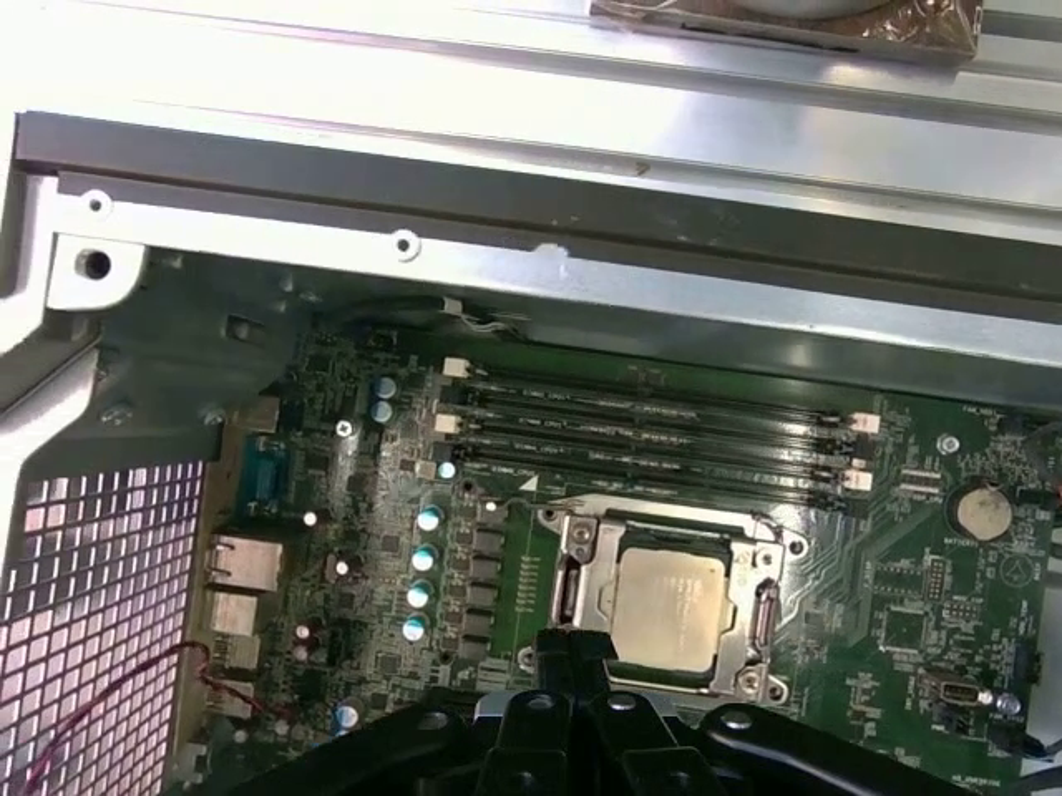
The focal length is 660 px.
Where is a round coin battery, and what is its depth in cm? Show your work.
Position in the image: (979, 509)
Edge pixels: (956, 488), (1003, 535)
Size in pixels = √((1003 - 956)² + (535 - 488)²) = 66 px
Real size ≈ 2.4 cm
Depth = focal length · real size / size in pixels = 660 · 2.4 / 66 = 24.0 cm
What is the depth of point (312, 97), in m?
0.281
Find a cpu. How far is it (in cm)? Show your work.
Position in the image: (667, 609)
Edge pixels: (660, 669), (676, 551)
Size in pixels = √((676 - 660)² + (669 - 551)²) = 119 px
Real size ≈ 4.5 cm
Depth = focal length · real size / size in pixels = 660 · 4.5 / 119 = 25.0 cm
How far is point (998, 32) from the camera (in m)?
0.277
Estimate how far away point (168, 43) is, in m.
0.279
